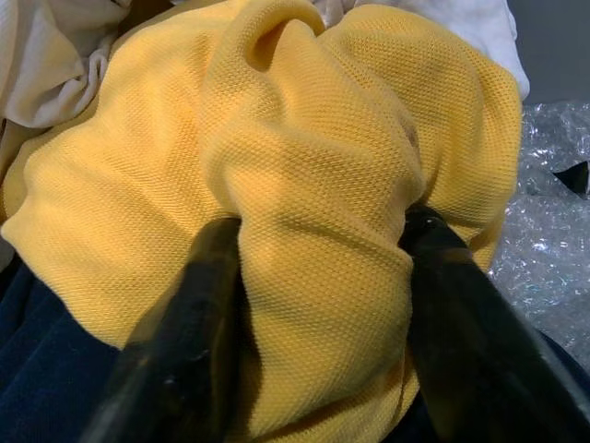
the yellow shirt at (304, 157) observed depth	7 cm
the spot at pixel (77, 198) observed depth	10 cm
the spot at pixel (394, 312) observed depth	7 cm
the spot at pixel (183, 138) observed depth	10 cm
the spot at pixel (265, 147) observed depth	7 cm
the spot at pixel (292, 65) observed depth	9 cm
